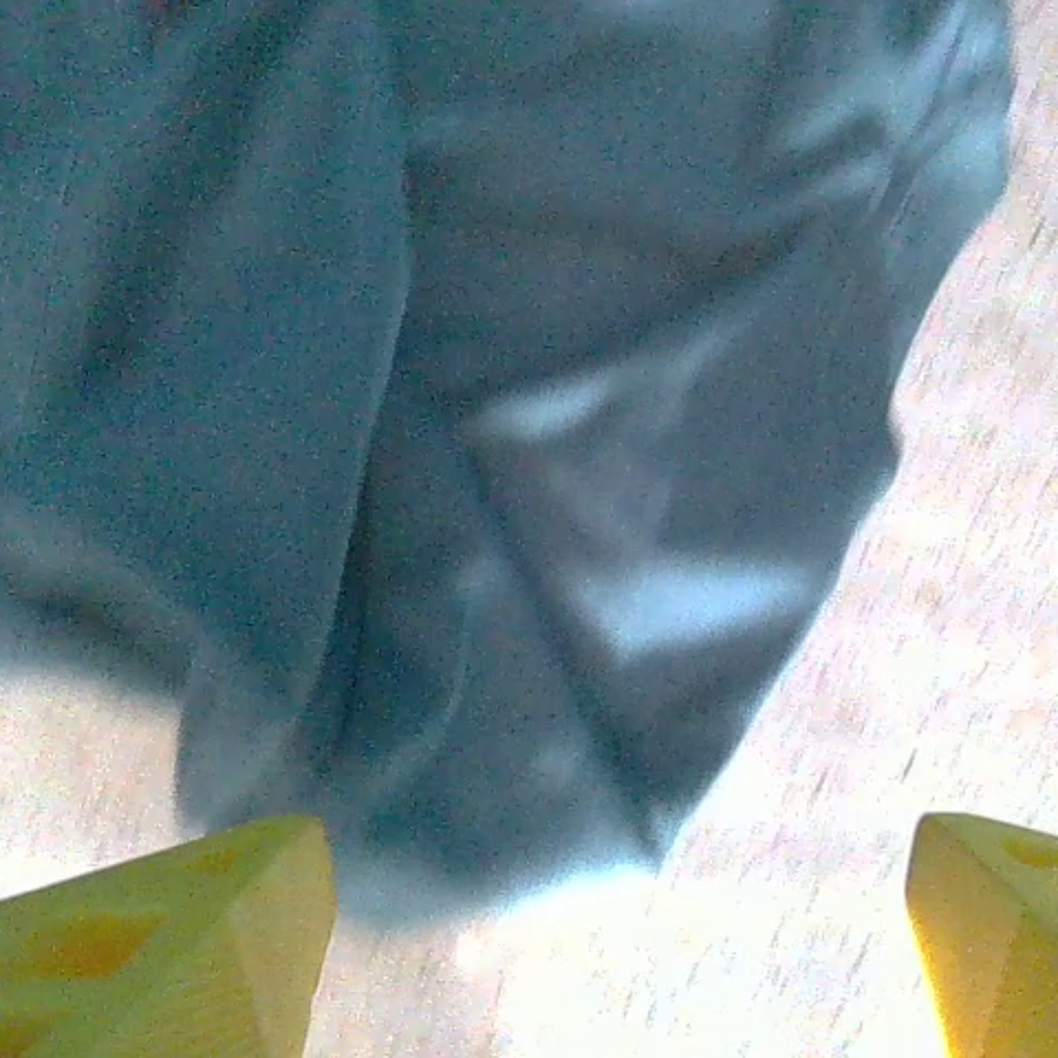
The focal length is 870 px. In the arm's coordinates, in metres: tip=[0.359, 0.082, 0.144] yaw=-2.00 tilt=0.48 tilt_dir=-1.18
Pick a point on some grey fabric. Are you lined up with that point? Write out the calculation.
Grey fabric: at (415, 362)
Going straight down, the gripper lands at: (445, 626)
Gap right in the image ~ -0.005 m
Gap up in the image ~ 0.063 m
Image right, in the arm's axes = (cos(yaw), sin(yaw)) = (cos(-2.00), sin(-2.00)) = (-0.416, -0.909)
Image up, in the arm's axes = (-sin(yaw), cos(yaw)) = (0.909, -0.416)
Move = gap right * image right + gap up * image up = -0.005 * (-0.416, -0.909) + 0.063 * (0.909, -0.416) = (0.059, -0.022) m
Goal = tip + move = (0.359, 0.082) + (0.059, -0.022) = (0.418, 0.060) m
Length of the move = sqrt(0.059**2 + (-0.022)**2) = 0.063 m
Lined up (within 0.02 m)? 0.063 >= 0.02, so no
